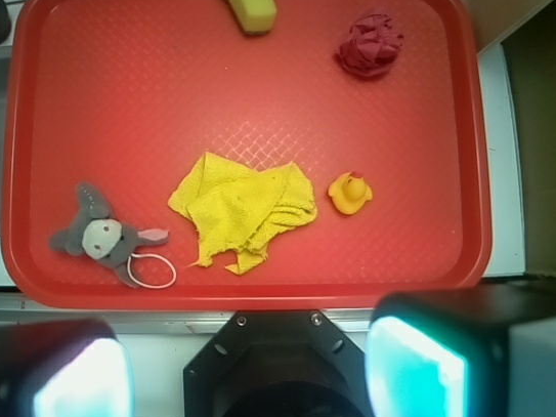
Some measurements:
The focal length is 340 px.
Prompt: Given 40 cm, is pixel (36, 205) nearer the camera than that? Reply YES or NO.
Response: YES

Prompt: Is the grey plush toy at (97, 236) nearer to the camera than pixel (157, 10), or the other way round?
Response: the grey plush toy at (97, 236)

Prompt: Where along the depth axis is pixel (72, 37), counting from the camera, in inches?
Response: roughly 11.2 in

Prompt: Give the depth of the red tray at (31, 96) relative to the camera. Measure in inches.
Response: roughly 10.7 in

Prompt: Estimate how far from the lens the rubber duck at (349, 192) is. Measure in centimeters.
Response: roughly 27.2 cm

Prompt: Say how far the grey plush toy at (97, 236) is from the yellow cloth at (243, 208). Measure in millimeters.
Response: roughly 108 mm

